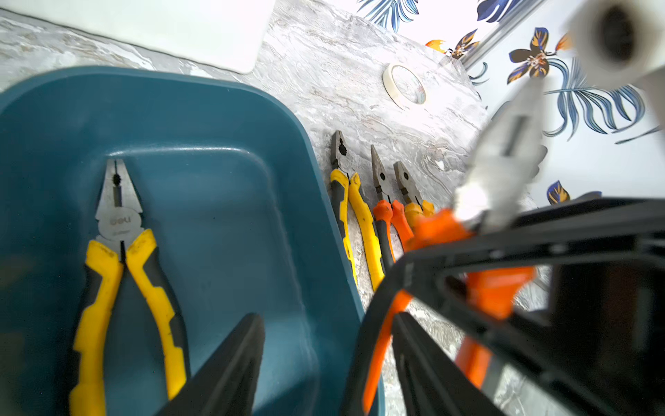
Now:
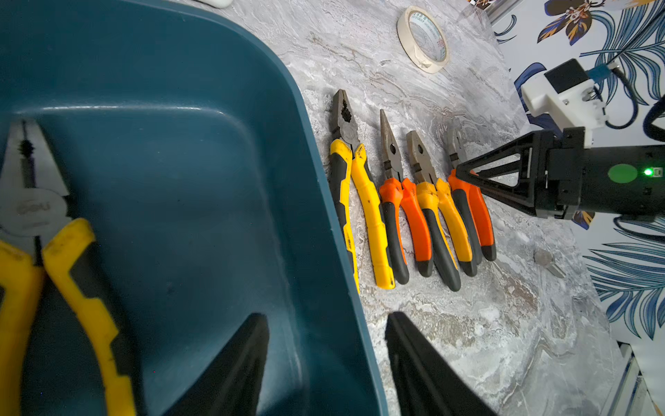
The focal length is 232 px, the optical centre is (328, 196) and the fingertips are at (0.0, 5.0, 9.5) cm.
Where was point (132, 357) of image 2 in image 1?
[183, 333]
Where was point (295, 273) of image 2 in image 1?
[305, 277]
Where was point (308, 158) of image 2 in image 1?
[315, 185]
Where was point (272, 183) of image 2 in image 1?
[285, 204]
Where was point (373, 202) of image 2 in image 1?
[367, 220]
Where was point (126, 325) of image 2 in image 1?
[178, 310]
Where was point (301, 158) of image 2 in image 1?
[308, 185]
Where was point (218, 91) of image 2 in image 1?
[244, 136]
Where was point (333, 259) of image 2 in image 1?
[337, 265]
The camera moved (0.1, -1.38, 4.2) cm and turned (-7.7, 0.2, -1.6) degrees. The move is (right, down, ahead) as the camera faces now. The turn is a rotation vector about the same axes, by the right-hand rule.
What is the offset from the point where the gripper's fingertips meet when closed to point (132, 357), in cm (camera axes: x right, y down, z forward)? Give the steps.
Match in image 1: (183, 333)
Lens distortion: small
Without the rotation = (183, 333) rotated by (7.7, -0.2, 1.6) degrees = (188, 290)
Disparity in y = 290 - 357 = -67 px
Pixels from centre = 290 - 196 = 94 px
Depth = (focal length * move down - pixels from centre * move ahead) / disparity = (232 * (-1.38) - 94 * 4.2) / (-67) = (-320.16 - 394.8) / (-67) = -714.96 / (-67) = 10.7 cm
Right of the camera ~ -9.0 cm
Down from the camera ~ 7.0 cm
From the fingertips = (right, down, depth) - fingertips = (-9.0, 7.0, 10.7) - (0.0, 5.0, 9.5) = (-9.0, 2.0, 1.2) cm
Would closing now pinch that exact spot? no
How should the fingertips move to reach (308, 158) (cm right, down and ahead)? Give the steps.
Match in image 1: (315, 185)
Lens distortion: small
Without the rotation = (315, 185) rotated by (7.7, -0.2, 1.6) degrees = (315, 153)
Disparity in x = 315 - 308 = 7 px, too small to triangulate
Estimated depth ~ 12.8 cm
Right of the camera = (x - centre x) * depth / focal length = (308 - 328) * 12.8 / 232 = -1.1 cm
Down from the camera = (y - centre y) * depth / focal length = (158 - 196) * 12.8 / 232 = -2.1 cm
From the fingertips = (right, down, depth) - fingertips = (-1.1, -2.1, 12.8) - (0.0, 5.0, 9.5) = (-1.1, -7.1, 3.3) cm
Would closing now pinch that exact spot? no
